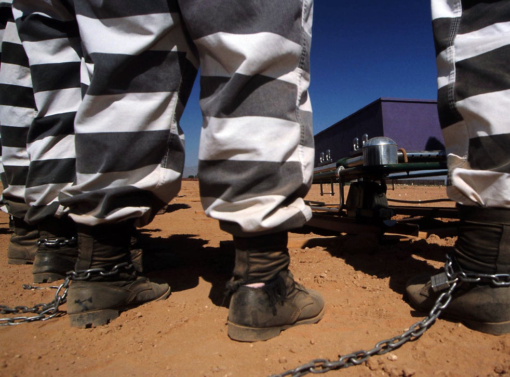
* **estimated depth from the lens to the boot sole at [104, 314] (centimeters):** 114.0
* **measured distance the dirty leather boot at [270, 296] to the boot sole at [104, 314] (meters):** 0.478
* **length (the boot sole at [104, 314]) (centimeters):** 28.4
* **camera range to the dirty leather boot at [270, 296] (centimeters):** 104.8
